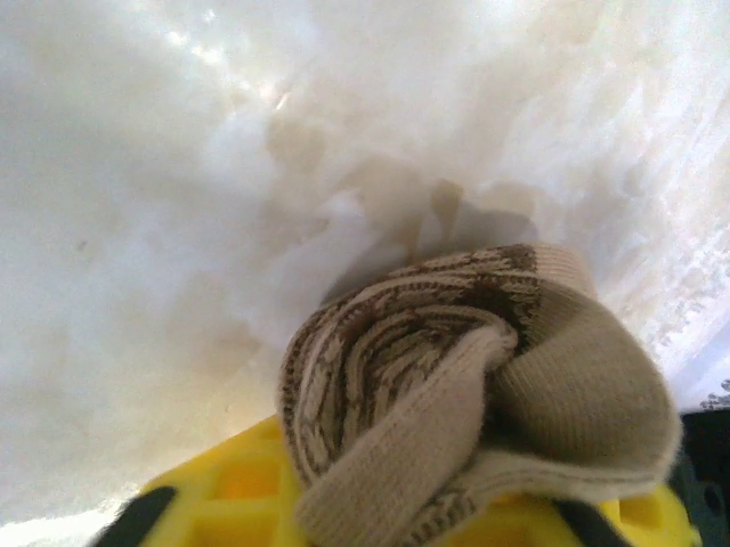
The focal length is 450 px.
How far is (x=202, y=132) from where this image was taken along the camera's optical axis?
0.053 meters

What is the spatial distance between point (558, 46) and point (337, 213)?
5.0 centimetres

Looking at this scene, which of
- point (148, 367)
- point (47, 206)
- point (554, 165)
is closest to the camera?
point (47, 206)

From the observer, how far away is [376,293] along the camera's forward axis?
8.3cm

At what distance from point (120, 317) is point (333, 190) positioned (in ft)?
0.118

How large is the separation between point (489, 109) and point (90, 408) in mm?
82

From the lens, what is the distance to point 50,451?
69 millimetres

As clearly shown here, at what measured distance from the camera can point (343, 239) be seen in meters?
0.078

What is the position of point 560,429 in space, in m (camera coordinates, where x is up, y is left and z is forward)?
(-0.025, -0.033, 0.073)

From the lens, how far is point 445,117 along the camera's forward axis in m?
0.074

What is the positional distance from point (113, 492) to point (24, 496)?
1.5 centimetres

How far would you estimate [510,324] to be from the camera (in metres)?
0.084

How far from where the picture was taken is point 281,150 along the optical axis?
61mm

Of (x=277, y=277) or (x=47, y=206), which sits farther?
(x=277, y=277)

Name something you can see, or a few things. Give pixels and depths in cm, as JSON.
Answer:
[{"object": "rolled argyle sock", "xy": [456, 388], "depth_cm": 6.7}]

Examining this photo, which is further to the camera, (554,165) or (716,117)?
(716,117)

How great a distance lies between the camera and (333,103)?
6.1 cm

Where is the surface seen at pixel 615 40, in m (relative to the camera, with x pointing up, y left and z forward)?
(0.047, -0.051, 0.087)
